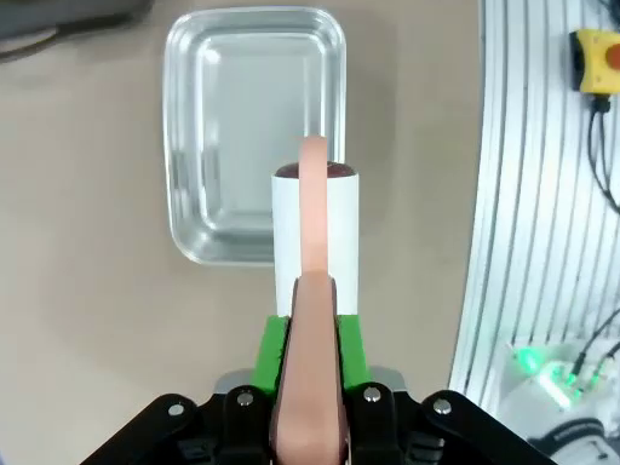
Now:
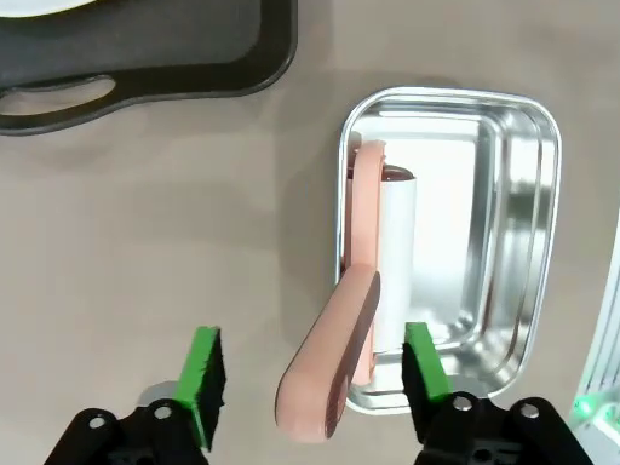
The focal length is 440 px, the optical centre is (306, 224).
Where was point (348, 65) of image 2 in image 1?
[205, 6]
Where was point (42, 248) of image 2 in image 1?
[12, 144]
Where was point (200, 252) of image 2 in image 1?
[107, 142]
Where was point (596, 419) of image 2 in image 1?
[541, 377]
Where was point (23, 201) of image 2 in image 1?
[3, 112]
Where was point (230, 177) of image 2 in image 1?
[126, 88]
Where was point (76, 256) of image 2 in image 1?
[32, 148]
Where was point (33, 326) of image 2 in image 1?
[2, 203]
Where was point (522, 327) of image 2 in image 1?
hidden
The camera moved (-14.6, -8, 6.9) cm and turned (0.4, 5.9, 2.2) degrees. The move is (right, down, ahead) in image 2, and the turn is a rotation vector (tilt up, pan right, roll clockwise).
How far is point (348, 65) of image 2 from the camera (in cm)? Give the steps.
In image 1: (205, 6)
Lens distortion: too large to triangulate
Depth ≈ 24.6 cm
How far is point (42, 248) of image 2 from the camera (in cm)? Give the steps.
In image 1: (12, 144)
Lens distortion: too large to triangulate
Depth ≈ 25.4 cm
